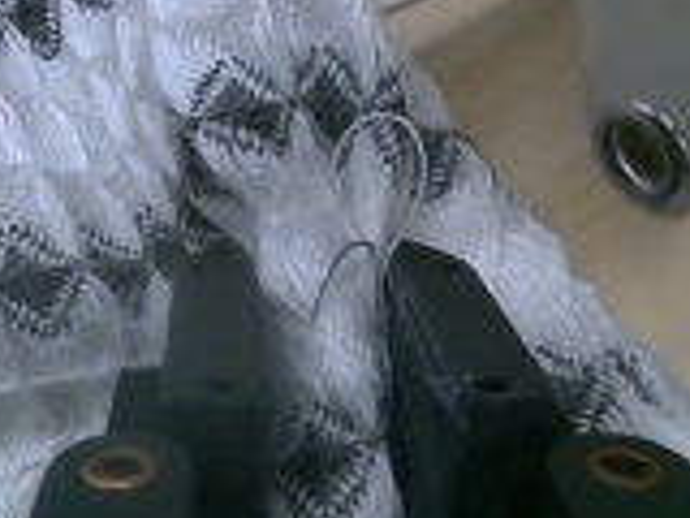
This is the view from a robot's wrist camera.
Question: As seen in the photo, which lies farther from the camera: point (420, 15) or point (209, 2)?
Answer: Point (420, 15).

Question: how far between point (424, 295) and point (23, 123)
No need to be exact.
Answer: 42 millimetres.

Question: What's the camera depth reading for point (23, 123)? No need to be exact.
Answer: 88 millimetres.

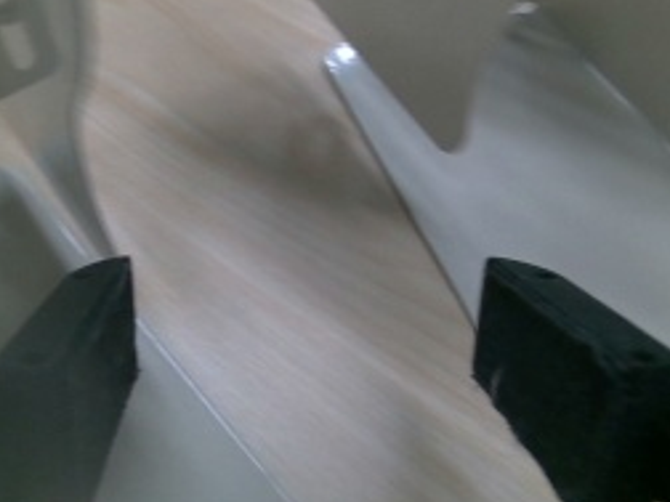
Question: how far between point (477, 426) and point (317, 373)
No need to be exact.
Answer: 36 millimetres.

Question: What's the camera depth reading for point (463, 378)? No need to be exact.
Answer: 136 millimetres.

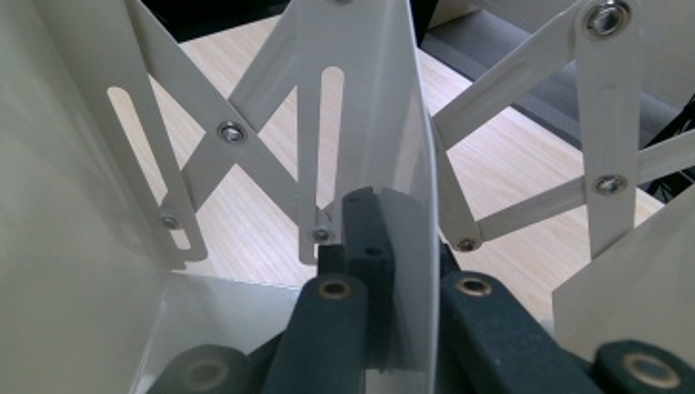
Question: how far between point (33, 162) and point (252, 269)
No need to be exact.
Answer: 169 millimetres.

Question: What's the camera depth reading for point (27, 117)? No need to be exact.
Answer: 115 millimetres.

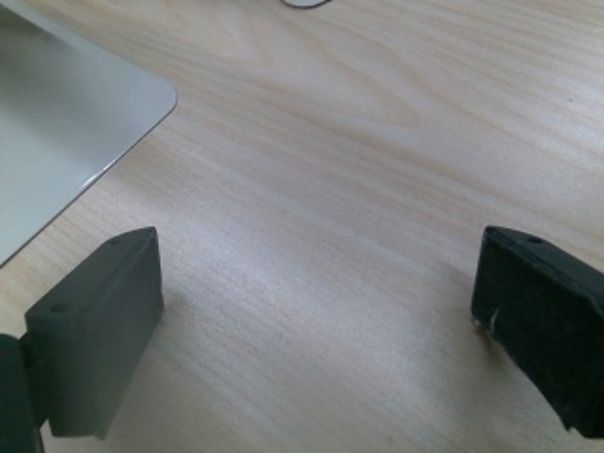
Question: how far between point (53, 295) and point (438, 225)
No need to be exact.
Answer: 96 millimetres.

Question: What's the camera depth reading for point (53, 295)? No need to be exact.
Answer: 61 millimetres.

